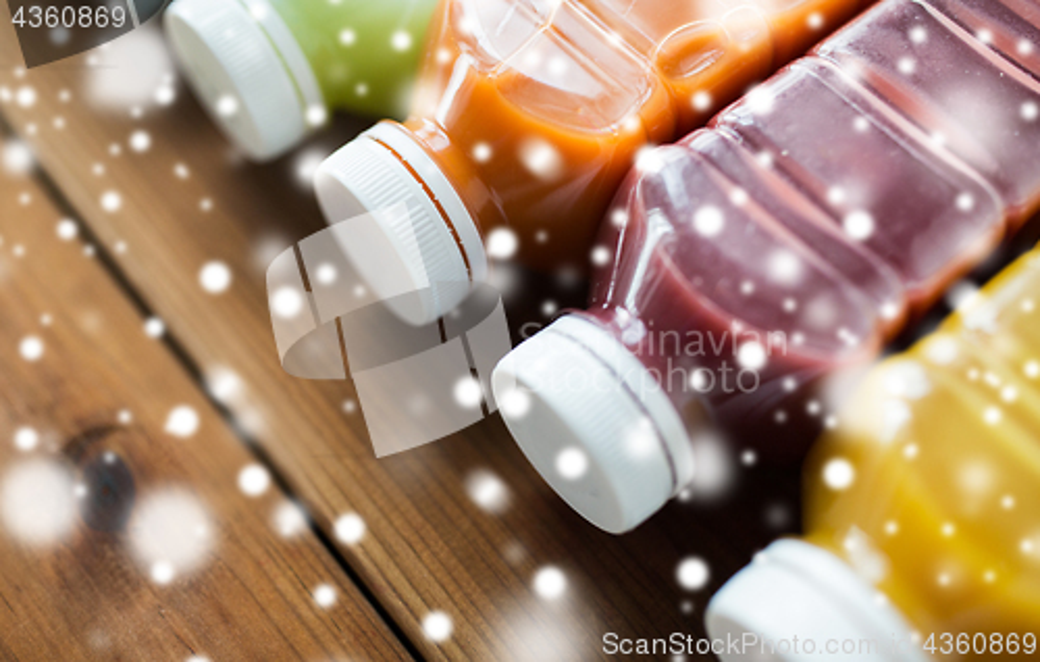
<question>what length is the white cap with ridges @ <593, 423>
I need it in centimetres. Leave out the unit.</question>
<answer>3.7</answer>
